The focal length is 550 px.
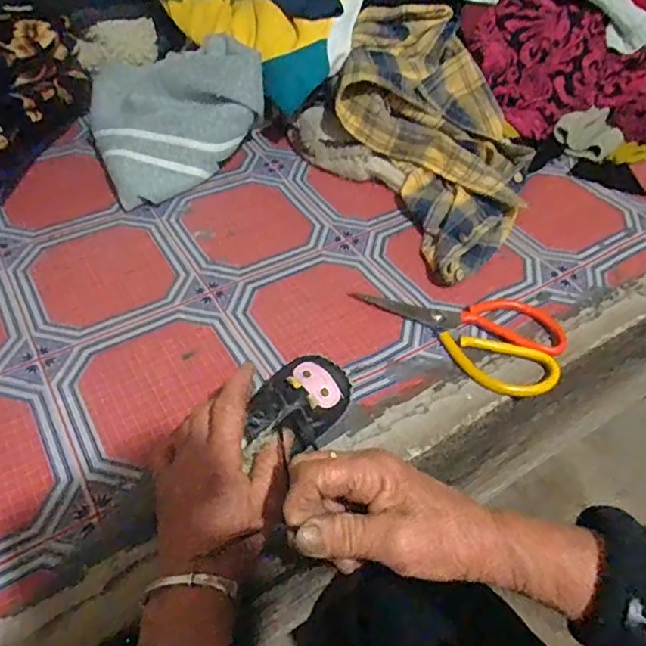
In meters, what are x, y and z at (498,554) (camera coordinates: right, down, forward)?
(0.095, 0.126, 0.301)

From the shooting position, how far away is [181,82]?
2.211 ft

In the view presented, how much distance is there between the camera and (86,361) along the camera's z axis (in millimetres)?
489

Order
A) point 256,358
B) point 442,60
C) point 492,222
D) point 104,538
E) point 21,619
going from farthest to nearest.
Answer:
point 442,60, point 492,222, point 256,358, point 104,538, point 21,619

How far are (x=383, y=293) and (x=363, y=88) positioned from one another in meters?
0.27

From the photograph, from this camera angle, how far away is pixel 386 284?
57.0 cm

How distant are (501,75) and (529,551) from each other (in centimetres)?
64.6

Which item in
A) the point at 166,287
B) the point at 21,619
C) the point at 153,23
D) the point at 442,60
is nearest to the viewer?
the point at 21,619

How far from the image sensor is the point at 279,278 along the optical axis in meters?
0.57

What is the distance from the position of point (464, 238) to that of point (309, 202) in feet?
0.64

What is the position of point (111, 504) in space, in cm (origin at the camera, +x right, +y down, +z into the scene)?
(-15.4, 13.2, 40.2)

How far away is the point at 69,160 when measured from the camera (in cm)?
69.6

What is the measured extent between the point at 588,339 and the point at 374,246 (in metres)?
0.23

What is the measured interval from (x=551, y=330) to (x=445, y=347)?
4.11 inches

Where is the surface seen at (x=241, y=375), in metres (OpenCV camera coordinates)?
(-0.058, 0.037, 0.391)

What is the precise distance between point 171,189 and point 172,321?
0.20 m

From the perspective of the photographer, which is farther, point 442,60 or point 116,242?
point 442,60

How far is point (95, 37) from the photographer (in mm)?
857

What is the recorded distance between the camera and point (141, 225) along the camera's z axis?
2.032 feet

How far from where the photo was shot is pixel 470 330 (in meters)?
0.52

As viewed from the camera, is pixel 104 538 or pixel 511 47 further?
pixel 511 47

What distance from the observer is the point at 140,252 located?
0.59 m

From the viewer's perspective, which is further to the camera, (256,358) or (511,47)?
(511,47)
